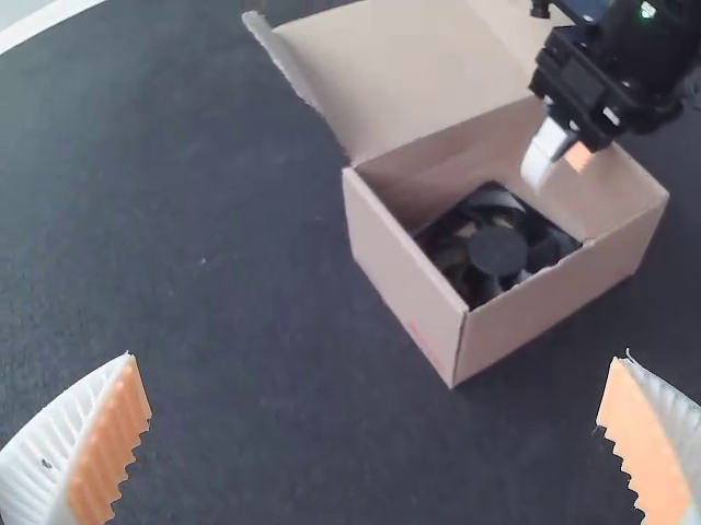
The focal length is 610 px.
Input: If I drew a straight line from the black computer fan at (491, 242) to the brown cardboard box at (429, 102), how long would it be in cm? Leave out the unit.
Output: 10.4
